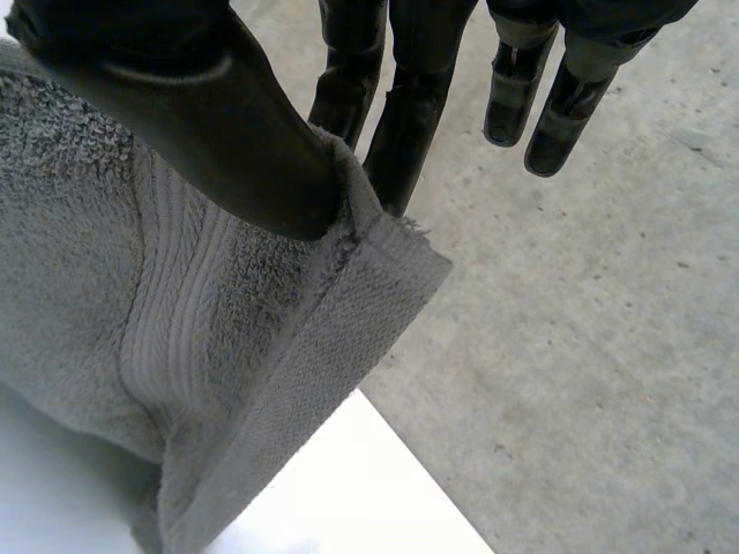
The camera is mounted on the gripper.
What's the depth of point (373, 503) in this frame? In centimeters, please. Number only. -> 53.8
What's the depth of point (609, 248) in this frame? In centimeters, please. Number only. -> 60.2
What's the depth of point (271, 34) in this frame? In centimeters, please. Number only. -> 89.3
What's the depth of point (612, 404) in this frame? In centimeters, please. Number only. -> 58.4
What's the depth of point (554, 216) in this frame? In centimeters, please. Number only. -> 63.5
